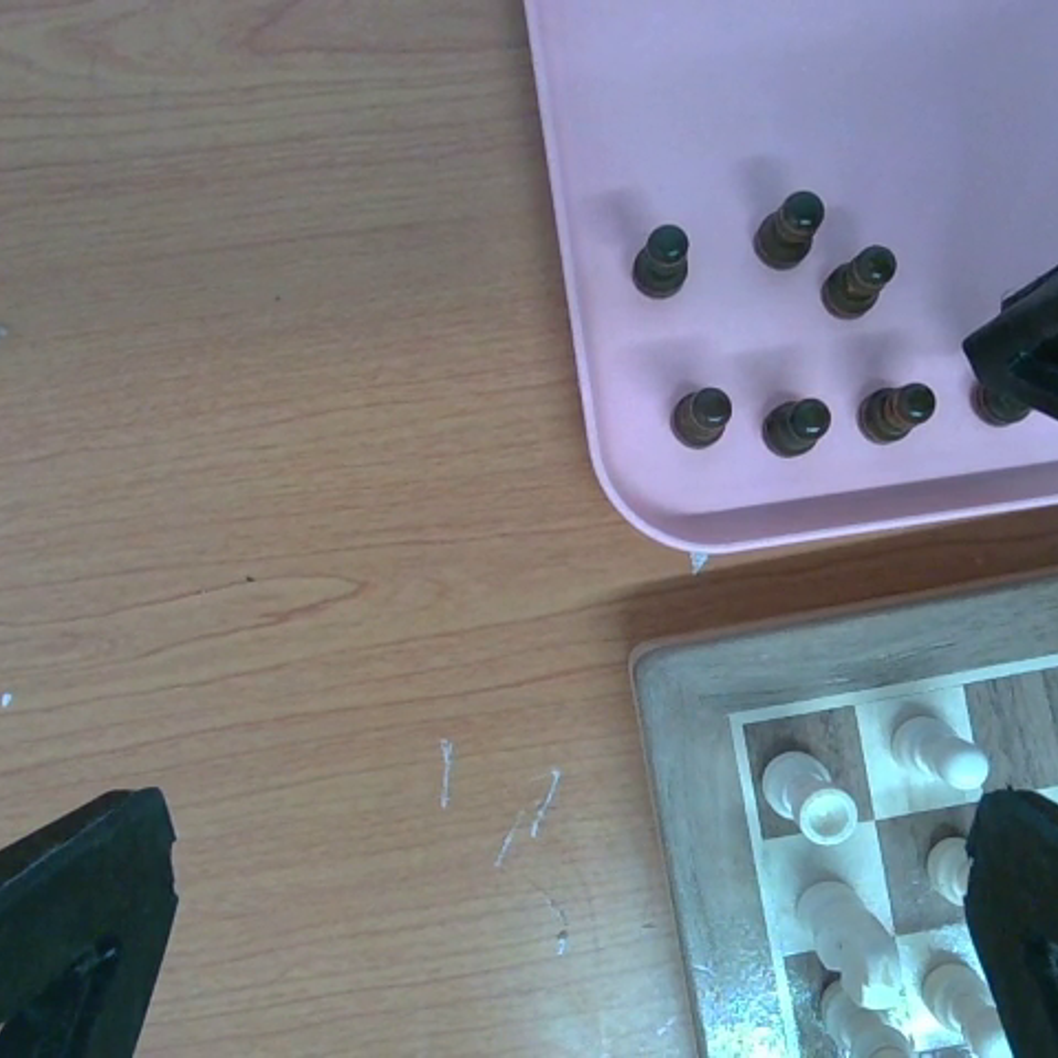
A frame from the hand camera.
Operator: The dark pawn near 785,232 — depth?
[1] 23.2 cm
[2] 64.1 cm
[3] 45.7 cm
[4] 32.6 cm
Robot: [1]
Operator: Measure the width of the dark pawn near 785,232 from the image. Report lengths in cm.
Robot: 1.5 cm
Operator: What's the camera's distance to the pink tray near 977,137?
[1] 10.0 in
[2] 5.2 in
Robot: [1]
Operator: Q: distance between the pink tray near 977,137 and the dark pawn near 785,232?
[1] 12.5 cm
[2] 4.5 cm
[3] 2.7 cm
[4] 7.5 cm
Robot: [4]
